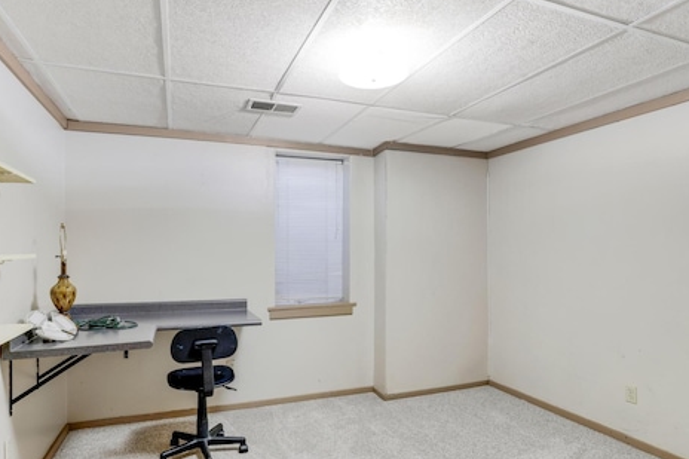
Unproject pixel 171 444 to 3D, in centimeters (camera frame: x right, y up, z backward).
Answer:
(-121, -151, -275)

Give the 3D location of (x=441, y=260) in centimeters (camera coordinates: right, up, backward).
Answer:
(94, -31, -403)

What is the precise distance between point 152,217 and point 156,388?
4.59 feet

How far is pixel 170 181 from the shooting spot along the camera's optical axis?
3380 mm

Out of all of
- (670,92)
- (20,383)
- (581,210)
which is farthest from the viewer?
(581,210)

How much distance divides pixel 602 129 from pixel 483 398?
2468 millimetres

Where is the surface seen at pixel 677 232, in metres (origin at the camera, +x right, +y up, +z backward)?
(2.12, -0.02, -2.70)

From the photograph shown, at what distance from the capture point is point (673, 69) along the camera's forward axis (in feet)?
7.70

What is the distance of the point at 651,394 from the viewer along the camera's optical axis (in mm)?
2779

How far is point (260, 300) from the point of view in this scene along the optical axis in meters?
3.60

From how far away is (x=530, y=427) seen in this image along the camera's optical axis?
3.18m

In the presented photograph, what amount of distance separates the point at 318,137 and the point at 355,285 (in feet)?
4.72

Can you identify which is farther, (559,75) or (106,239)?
(106,239)

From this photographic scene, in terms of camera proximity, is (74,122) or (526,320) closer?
(74,122)

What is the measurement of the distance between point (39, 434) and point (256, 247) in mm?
1974

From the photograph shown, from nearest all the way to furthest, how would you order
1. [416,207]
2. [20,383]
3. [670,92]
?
1. [20,383]
2. [670,92]
3. [416,207]

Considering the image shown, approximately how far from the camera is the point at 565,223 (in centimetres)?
344

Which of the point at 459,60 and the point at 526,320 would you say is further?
the point at 526,320

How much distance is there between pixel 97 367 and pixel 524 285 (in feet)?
12.2

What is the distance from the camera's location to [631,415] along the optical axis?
2.89m

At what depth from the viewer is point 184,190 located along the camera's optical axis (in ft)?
11.2

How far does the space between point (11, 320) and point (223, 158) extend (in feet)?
6.44

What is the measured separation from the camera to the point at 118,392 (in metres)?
3.14
